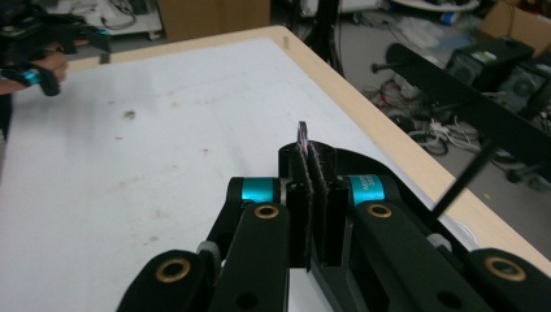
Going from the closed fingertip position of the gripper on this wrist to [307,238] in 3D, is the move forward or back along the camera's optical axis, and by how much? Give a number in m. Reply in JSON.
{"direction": "back", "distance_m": 0.028}

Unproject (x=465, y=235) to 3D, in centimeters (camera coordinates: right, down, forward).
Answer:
(24.1, 10.2, 35.4)

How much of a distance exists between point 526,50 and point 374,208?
1.812 m

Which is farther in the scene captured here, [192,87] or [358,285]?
[192,87]

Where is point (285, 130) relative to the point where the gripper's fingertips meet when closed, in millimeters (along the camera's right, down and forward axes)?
(7, -47, 344)

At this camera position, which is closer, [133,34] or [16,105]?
[16,105]

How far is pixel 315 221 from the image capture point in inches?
3.41

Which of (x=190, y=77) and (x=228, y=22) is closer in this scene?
(x=190, y=77)

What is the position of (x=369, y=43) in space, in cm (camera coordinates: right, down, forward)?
(72.5, -86.0, 216.0)

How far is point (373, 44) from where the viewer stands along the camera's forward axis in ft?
7.061

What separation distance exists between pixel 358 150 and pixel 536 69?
140.0 cm

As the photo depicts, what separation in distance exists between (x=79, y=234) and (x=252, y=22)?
1.988 m

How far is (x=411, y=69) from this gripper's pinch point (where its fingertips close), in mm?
204

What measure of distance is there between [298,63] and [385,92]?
1.210 metres

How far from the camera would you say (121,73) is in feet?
1.785

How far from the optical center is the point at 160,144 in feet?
1.382

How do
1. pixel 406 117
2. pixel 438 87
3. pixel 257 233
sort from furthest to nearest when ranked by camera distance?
pixel 406 117 → pixel 438 87 → pixel 257 233

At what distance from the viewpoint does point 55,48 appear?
405mm

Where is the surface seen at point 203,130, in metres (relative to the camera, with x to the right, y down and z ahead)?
(-0.114, -0.039, 0.447)

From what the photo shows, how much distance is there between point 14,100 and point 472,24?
10.340 ft

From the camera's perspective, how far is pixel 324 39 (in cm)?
142.8

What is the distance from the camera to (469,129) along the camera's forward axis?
1465mm

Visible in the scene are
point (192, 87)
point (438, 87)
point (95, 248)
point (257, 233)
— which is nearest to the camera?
point (257, 233)

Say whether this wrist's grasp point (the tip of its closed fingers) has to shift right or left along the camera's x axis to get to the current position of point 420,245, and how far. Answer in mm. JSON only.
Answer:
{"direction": "right", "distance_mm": 21}

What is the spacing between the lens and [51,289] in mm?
282

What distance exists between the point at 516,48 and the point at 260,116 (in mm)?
1536

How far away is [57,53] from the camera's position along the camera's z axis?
40.4 centimetres
